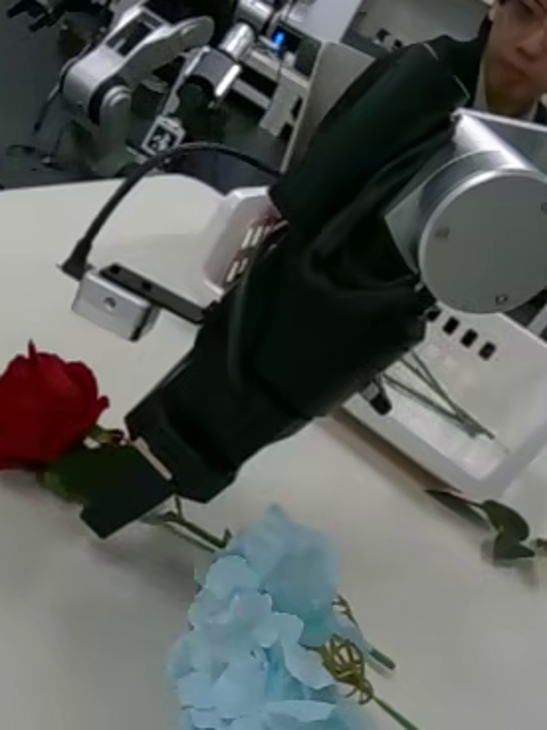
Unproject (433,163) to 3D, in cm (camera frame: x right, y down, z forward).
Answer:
(6.9, -8.7, 35.5)

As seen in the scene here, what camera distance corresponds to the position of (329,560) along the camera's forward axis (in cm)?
37.9

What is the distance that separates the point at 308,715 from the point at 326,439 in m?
0.387

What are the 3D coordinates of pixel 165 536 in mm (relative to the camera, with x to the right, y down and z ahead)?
(-68, 109, 481)

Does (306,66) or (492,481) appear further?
(306,66)

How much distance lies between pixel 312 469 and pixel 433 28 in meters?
5.556

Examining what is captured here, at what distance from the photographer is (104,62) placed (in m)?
2.106

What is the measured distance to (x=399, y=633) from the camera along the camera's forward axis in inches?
20.63

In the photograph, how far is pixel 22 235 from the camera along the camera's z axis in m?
0.727

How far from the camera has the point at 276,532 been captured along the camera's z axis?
40.5cm

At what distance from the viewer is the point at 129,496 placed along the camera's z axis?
1.345 feet

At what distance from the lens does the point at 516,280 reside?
346 millimetres

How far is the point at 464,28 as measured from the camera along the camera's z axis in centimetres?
549.4

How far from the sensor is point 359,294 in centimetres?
36.8

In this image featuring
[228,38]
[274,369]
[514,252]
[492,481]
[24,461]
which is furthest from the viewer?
[228,38]

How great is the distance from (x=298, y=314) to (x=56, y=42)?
5153 mm

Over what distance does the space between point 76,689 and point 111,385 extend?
10.99 inches

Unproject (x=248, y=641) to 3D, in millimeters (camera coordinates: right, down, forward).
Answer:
(-12, 135, 370)

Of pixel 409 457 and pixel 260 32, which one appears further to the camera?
pixel 260 32

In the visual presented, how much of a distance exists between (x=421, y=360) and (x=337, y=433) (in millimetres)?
259

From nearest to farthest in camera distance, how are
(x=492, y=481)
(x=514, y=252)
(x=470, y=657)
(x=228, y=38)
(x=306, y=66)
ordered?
1. (x=514, y=252)
2. (x=470, y=657)
3. (x=492, y=481)
4. (x=228, y=38)
5. (x=306, y=66)

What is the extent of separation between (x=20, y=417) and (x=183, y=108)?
1816 mm

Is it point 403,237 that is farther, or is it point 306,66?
point 306,66
